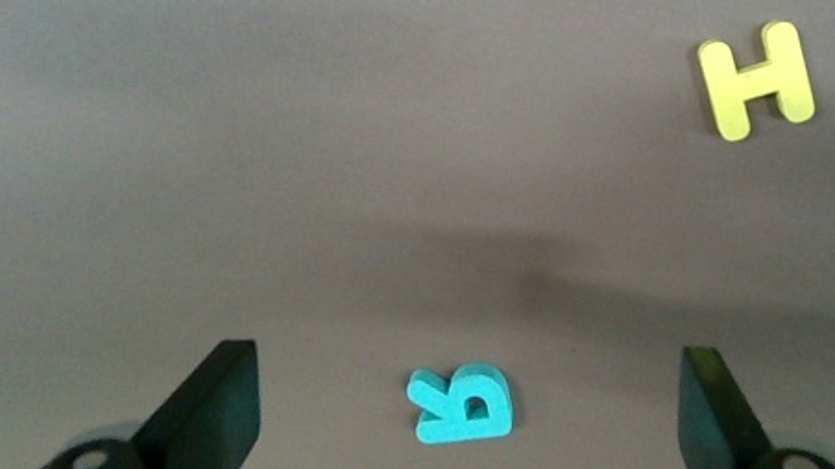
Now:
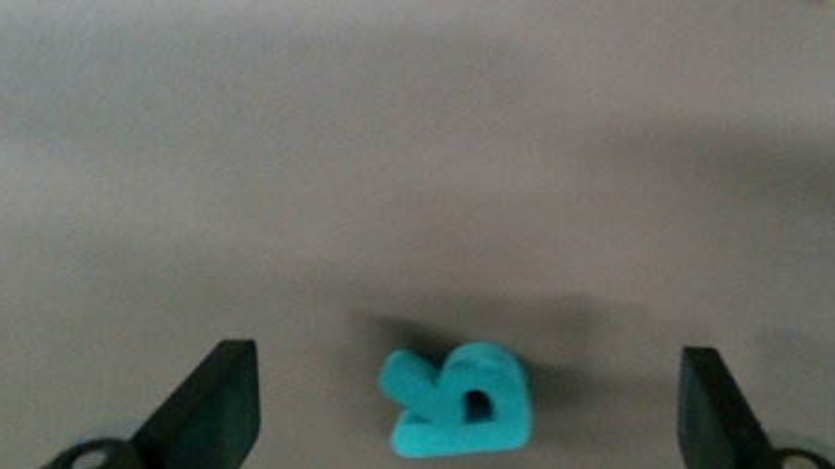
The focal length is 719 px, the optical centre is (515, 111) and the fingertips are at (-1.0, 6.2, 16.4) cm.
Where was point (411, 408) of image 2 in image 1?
[428, 409]
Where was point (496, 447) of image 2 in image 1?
[489, 435]
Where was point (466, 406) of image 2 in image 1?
[467, 407]
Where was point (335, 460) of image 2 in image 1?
[373, 445]
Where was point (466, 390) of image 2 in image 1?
[467, 397]
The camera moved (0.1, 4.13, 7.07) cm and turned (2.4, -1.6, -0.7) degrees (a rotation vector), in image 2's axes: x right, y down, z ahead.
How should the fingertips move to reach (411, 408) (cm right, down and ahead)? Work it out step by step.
Same point in image 1: (428, 409)
Lens distortion: small
With the camera's turn undone = (428, 409) rotated by (-2.4, 1.6, 0.7) degrees = (443, 443)
Shift in y = 443 - 408 = 35 px
Pixels from centre = 443 - 111 = 332 px
Depth = (focal length * move down - pixels from centre * move ahead) / shift = (719 * 4.13 - 332 * 7.07) / 35 = (2969.47 - 2347.24) / 35 = 622.23 / 35 = 17.8 cm
Right of the camera = (x - centre x) * depth / focal length = (411 - 515) * 17.8 / 719 = -2.6 cm
Down from the camera = (y - centre y) * depth / focal length = (408 - 111) * 17.8 / 719 = 7.4 cm
From the fingertips = (right, down, depth) - fingertips = (-2.6, 7.4, 17.8) - (-1.0, 6.2, 16.4) = (-1.6, 1.2, 1.4) cm
Between the fingers? maybe
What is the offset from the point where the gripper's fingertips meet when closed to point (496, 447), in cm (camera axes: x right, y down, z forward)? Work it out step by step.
Same point in image 1: (489, 435)
Lens distortion: small
With the camera's turn undone = (489, 435) rotated by (-2.4, 1.6, 0.7) degrees = (505, 471)
Shift in y = 471 - 447 = 24 px
Pixels from centre = 471 - 111 = 360 px
Depth = (focal length * move down - pixels from centre * move ahead) / shift = (719 * 4.13 - 360 * 7.07) / 24 = (2969.47 - 2545.2) / 24 = 424.27 / 24 = 17.7 cm
Right of the camera = (x - centre x) * depth / focal length = (496 - 515) * 17.7 / 719 = -0.5 cm
Down from the camera = (y - centre y) * depth / focal length = (447 - 111) * 17.7 / 719 = 8.3 cm
From the fingertips = (right, down, depth) - fingertips = (-0.5, 8.3, 17.7) - (-1.0, 6.2, 16.4) = (0.5, 2.1, 1.3) cm
Between the fingers? no
